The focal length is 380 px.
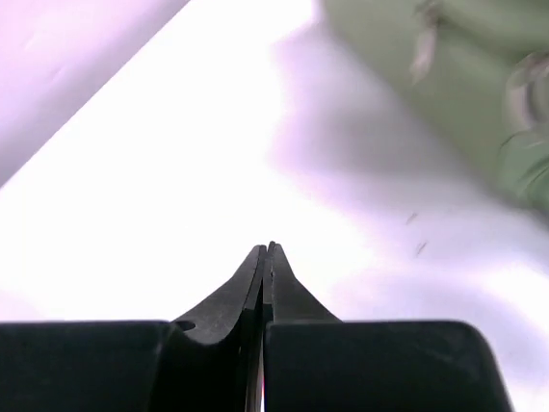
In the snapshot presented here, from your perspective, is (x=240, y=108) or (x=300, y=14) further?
(x=300, y=14)

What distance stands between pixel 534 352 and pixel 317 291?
0.128 meters

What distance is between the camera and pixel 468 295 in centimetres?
22.8

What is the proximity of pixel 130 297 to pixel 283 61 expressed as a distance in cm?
34.3

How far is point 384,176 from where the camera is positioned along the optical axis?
30.8 centimetres

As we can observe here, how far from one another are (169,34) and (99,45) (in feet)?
0.398

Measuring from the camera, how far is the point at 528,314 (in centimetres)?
21.1

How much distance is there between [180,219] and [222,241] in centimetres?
5.7

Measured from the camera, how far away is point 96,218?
1.295 ft

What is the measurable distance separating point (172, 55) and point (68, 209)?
315 millimetres

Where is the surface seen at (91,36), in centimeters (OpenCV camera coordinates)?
(-30.2, -28.1, 62.4)

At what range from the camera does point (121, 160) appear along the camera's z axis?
452 mm

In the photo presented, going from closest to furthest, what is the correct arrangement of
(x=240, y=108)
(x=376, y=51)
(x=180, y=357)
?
(x=180, y=357) → (x=376, y=51) → (x=240, y=108)

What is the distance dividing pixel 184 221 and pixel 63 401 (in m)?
0.327

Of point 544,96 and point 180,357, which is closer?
point 180,357

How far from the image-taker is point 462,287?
9.13 inches

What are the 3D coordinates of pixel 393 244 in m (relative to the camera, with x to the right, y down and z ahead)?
(0.084, 0.027, 0.267)

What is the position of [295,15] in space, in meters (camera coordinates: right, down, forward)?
(0.031, -0.289, 0.571)

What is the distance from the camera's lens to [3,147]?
549 millimetres

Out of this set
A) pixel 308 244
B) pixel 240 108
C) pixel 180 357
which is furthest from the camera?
pixel 240 108

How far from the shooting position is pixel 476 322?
0.217 meters

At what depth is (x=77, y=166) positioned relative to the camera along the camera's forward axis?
1.558 ft

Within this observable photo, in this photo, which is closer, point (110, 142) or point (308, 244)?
point (308, 244)
